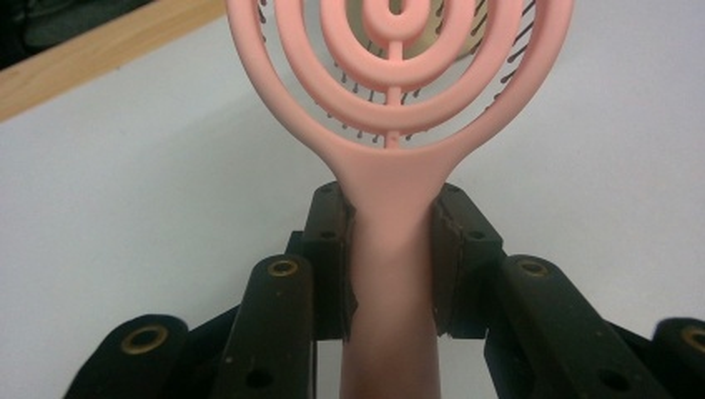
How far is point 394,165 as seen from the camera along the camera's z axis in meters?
0.076

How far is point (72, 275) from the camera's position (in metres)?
0.204

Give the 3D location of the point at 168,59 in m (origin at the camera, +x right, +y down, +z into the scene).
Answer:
(-0.144, -0.110, 0.280)

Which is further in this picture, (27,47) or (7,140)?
(27,47)

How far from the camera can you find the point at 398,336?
8.1 cm

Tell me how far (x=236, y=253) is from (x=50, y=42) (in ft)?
5.404

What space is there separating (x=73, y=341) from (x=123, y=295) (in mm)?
31

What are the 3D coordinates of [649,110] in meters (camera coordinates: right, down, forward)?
(0.182, -0.055, 0.220)

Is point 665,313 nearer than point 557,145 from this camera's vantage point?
Yes

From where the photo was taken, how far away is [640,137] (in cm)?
21.2

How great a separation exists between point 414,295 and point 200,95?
234 millimetres

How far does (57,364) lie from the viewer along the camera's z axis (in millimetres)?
182

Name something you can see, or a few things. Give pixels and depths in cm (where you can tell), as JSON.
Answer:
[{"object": "pink hairbrush", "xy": [391, 241], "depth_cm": 8.6}, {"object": "cream cup", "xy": [433, 25]}]

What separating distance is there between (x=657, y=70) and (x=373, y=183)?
262 millimetres

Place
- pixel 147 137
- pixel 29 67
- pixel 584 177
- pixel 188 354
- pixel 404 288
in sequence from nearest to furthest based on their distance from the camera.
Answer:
pixel 188 354 < pixel 404 288 < pixel 584 177 < pixel 147 137 < pixel 29 67

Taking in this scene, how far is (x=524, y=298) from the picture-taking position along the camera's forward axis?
0.062 metres

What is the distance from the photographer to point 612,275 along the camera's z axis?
0.178 meters

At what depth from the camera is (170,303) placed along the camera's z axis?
0.627 ft
